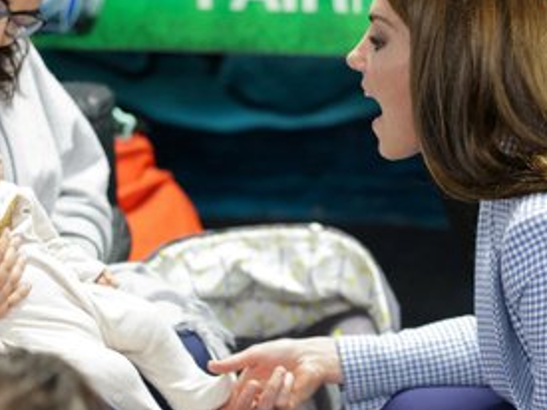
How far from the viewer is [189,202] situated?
13.7 ft

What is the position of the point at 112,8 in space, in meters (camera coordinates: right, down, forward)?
(-0.35, -0.43, 3.62)

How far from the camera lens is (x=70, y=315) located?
2.40 m

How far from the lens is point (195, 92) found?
14.0 ft

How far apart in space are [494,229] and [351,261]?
3.80ft

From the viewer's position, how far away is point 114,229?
10.1 feet

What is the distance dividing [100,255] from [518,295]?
38.2 inches

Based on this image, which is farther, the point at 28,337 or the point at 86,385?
the point at 28,337

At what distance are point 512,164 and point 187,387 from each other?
69cm

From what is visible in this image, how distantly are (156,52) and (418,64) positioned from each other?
225 cm

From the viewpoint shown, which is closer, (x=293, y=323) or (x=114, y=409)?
(x=114, y=409)

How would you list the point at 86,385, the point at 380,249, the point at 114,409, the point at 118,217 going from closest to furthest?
the point at 86,385 < the point at 114,409 < the point at 118,217 < the point at 380,249

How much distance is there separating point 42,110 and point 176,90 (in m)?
1.53

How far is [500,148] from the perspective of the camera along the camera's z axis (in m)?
2.03

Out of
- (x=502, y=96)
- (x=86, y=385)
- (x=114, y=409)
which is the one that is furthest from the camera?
(x=114, y=409)

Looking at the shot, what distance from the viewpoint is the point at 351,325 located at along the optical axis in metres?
3.14

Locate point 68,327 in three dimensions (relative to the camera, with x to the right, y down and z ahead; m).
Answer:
(-0.30, 0.18, 2.39)

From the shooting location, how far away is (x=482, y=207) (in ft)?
6.84

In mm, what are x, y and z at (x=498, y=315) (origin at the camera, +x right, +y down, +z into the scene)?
(287, 141, 2123)

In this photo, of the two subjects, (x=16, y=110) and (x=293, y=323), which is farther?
(x=293, y=323)

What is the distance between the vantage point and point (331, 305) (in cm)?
321

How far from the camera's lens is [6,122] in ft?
8.64

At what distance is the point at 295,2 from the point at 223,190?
37.4 inches
